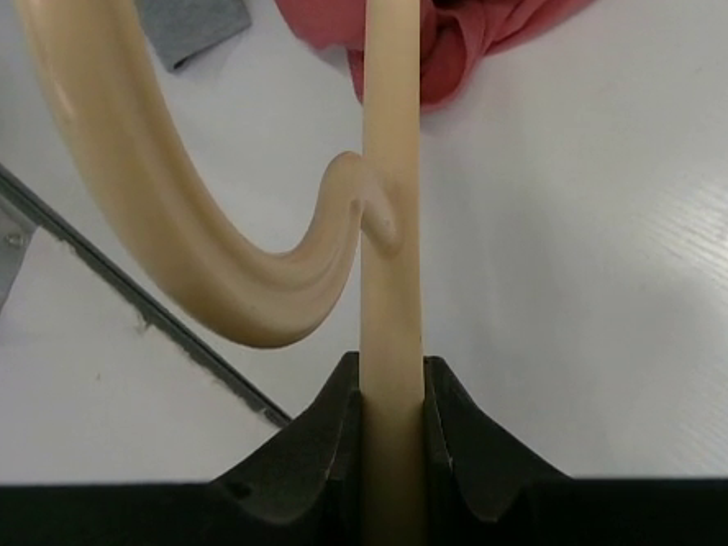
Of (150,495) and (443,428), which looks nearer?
(150,495)

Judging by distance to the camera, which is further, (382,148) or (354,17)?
(354,17)

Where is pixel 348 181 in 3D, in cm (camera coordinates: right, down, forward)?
(-0.2, -1.4, 9.7)

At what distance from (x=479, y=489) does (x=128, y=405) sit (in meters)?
0.407

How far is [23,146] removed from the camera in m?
0.499

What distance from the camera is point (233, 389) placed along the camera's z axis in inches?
15.76

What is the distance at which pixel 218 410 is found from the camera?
403mm

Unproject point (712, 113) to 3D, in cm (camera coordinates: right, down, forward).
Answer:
(15.9, -7.2, 28.2)

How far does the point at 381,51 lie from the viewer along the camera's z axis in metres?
0.136

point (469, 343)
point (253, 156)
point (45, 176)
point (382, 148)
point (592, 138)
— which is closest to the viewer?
point (382, 148)

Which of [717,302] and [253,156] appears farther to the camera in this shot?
[253,156]

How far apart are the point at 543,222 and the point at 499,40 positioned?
9.4 centimetres

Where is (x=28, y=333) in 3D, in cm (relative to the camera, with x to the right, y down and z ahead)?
(-24.4, 4.4, 48.4)

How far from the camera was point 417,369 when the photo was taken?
0.381ft

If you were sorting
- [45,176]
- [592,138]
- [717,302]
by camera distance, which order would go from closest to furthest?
[717,302]
[592,138]
[45,176]

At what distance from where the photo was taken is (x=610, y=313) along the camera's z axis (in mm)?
302

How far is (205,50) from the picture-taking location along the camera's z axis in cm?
41.7

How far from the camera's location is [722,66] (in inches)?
11.05

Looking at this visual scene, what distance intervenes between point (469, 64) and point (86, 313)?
314mm

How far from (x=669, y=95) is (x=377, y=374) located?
246 millimetres

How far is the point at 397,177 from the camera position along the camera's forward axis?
12.7cm

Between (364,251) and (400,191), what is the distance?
14 mm

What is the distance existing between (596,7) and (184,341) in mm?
308
